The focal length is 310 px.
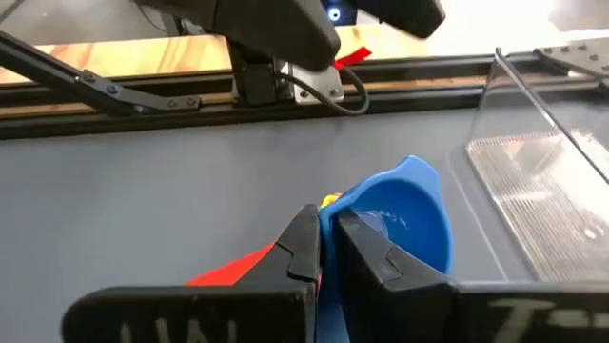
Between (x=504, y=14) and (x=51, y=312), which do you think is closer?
(x=51, y=312)

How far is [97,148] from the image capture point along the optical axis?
29.4 centimetres

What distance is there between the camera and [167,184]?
269 millimetres

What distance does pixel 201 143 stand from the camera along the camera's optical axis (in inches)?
11.57

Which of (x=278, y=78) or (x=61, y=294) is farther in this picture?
(x=278, y=78)

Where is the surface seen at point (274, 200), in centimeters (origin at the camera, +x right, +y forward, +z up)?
(-2.4, 25.7, -2.3)

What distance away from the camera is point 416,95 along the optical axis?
0.30m

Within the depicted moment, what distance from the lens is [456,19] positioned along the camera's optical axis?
0.38 m

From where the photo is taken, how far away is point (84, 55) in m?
0.36

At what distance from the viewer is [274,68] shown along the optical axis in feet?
0.89

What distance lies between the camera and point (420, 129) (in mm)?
299

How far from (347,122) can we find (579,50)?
0.26 m

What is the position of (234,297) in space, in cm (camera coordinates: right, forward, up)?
(-0.8, 3.4, -1.4)

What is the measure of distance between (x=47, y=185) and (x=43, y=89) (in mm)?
100

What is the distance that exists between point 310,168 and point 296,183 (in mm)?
20

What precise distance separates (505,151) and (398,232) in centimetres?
21.3

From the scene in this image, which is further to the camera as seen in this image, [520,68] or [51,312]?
[520,68]
